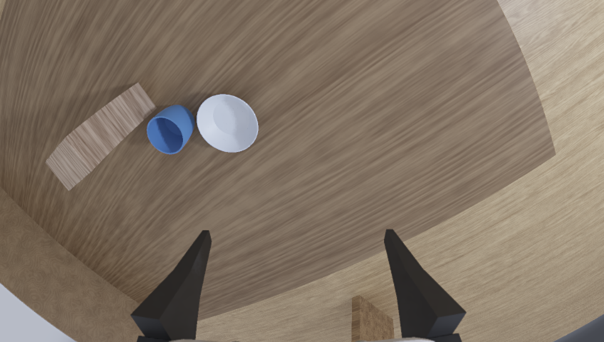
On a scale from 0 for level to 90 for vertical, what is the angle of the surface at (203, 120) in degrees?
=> 53
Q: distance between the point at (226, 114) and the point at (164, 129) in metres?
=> 0.115
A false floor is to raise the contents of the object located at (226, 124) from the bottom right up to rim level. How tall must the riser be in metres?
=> 0.022
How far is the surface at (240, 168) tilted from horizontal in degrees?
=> 0
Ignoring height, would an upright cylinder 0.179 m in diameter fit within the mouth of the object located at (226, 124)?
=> no
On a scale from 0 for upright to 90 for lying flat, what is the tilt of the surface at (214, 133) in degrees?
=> 42
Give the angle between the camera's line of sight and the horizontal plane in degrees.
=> 54
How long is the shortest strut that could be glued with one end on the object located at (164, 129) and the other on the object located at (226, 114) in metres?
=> 0.013
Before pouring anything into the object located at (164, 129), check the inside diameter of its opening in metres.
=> 0.062
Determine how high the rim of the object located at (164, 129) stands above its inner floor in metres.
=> 0.049
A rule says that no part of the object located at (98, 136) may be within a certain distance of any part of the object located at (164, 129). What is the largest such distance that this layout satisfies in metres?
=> 0.012
